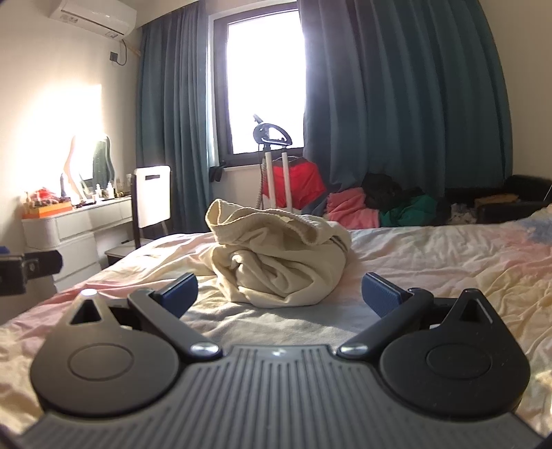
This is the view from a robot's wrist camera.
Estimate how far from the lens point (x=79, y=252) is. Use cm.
111.8 cm
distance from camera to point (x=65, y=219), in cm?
103.4 cm
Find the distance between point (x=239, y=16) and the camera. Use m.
1.798 m
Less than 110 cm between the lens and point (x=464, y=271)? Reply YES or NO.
YES
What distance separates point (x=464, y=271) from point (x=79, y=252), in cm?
168.6 cm
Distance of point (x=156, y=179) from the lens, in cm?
149.7 cm
